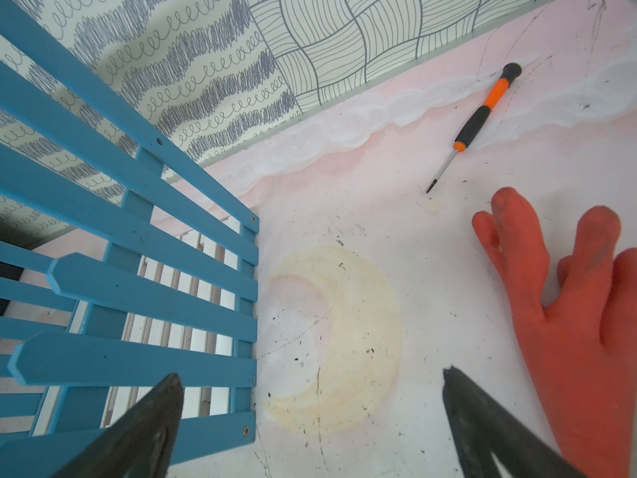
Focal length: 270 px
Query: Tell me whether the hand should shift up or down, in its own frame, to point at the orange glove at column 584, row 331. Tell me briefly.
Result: It's down.
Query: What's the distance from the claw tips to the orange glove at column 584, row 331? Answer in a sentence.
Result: The orange glove at column 584, row 331 is located 0.160 m from the end effector's fingertips.
